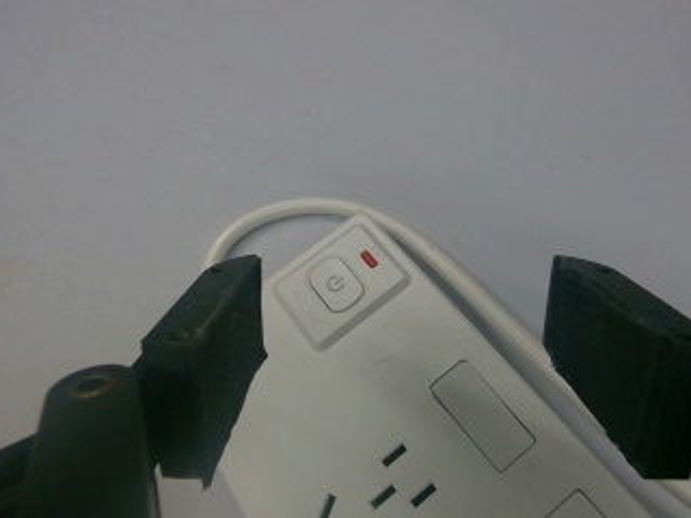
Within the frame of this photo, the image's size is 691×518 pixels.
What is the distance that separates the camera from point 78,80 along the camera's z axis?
0.852ft

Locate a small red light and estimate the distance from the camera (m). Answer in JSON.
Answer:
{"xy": [370, 257], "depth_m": 0.157}

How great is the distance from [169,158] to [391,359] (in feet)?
0.490

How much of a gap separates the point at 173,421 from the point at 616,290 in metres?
0.076

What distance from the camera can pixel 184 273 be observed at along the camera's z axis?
19.7 centimetres

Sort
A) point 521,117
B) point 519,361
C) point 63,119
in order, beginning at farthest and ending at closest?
1. point 63,119
2. point 521,117
3. point 519,361

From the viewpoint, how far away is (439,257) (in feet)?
0.571

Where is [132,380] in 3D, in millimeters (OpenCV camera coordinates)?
(-30, 17, 68)

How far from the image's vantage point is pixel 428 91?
0.218 meters

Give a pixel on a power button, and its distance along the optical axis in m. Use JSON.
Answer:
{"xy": [337, 288], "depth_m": 0.154}

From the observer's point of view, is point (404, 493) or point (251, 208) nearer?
point (404, 493)

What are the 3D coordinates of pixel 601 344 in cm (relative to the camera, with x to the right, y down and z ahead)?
(4.5, 1.5, 8.0)

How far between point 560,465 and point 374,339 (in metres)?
0.062

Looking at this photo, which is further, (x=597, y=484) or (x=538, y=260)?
(x=538, y=260)

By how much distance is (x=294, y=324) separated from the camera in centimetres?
15.3

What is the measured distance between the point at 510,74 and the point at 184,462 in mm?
211

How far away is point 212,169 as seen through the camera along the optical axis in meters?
0.218

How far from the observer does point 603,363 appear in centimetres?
7.9

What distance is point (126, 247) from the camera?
20.7 centimetres

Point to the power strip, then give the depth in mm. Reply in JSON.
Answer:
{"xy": [391, 365], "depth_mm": 142}
